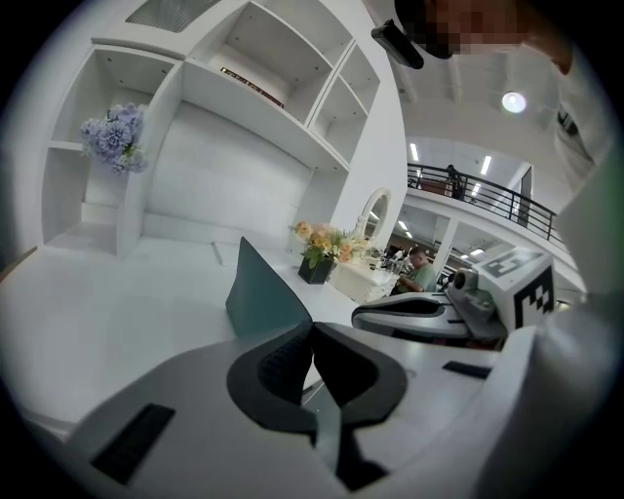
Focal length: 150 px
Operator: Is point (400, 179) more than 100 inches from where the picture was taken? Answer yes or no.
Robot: No.
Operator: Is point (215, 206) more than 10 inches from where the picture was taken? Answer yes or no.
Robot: Yes.
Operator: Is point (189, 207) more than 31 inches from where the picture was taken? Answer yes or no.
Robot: No.
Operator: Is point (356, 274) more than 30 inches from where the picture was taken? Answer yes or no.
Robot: Yes.
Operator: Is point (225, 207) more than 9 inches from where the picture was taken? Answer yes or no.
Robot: Yes.
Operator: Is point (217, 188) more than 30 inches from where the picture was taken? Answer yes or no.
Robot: No.
